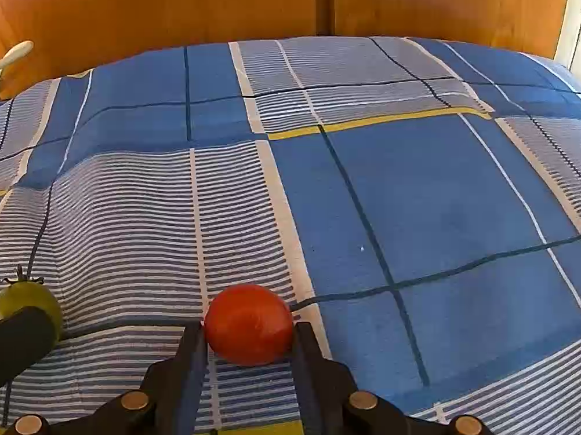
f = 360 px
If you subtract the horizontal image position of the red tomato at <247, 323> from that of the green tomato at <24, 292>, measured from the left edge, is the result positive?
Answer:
no
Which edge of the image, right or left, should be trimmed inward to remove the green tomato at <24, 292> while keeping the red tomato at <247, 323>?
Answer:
left
